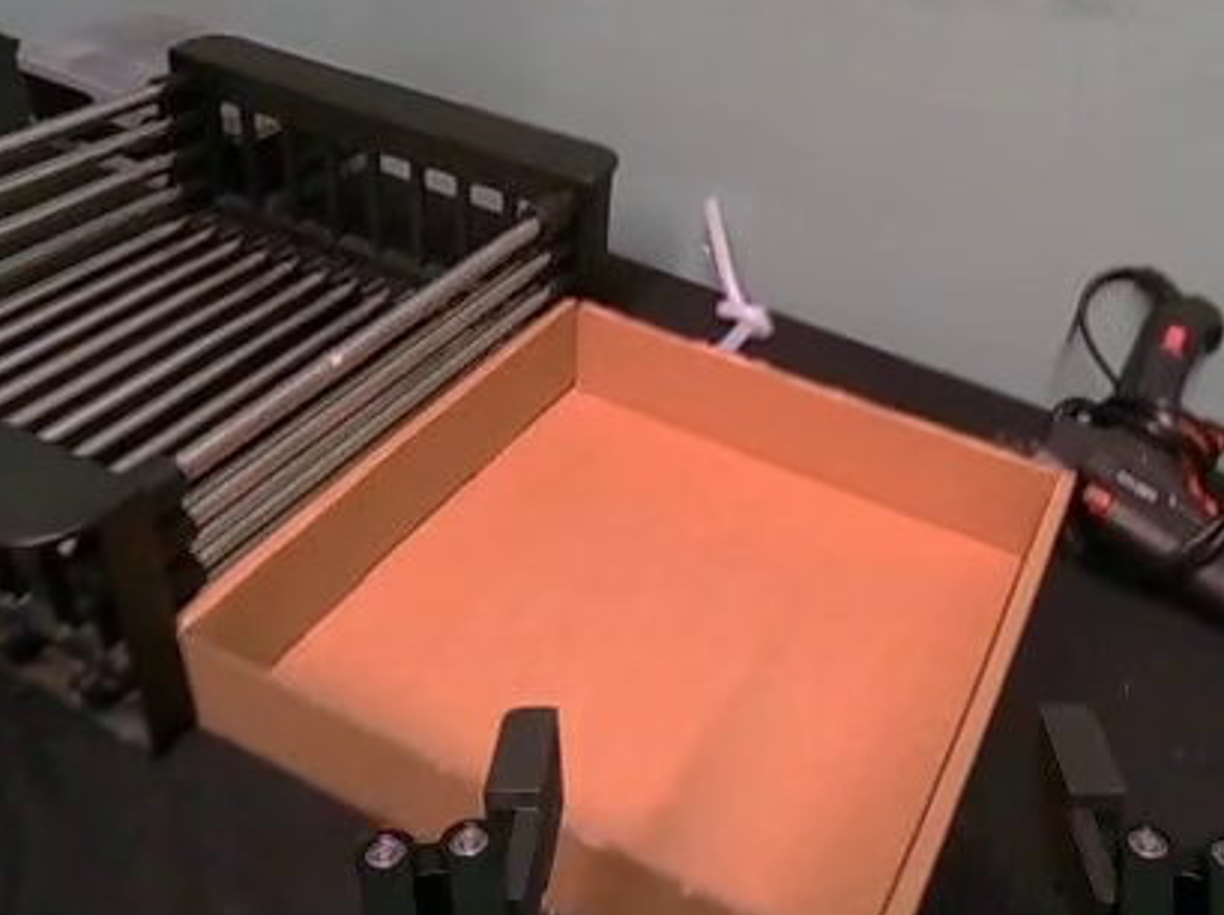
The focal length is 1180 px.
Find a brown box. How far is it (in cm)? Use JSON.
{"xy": [366, 557], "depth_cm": 37.0}
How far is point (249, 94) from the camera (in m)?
0.49
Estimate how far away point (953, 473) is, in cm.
41.8
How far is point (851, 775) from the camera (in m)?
0.33
